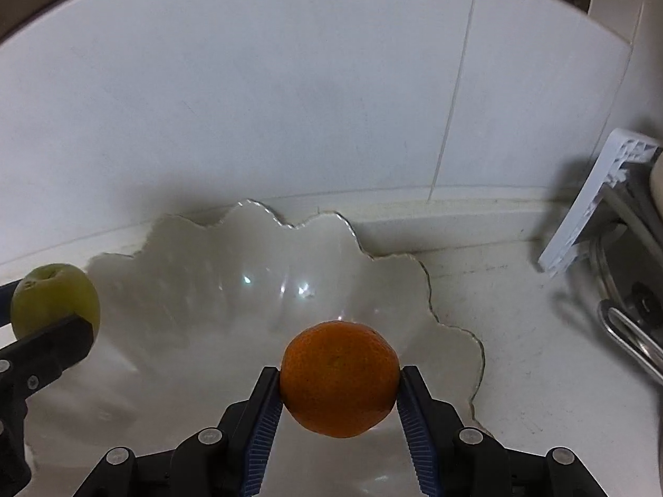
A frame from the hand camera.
gripper aperture needed for the orange @ column 339, row 375? -> about 41 millimetres
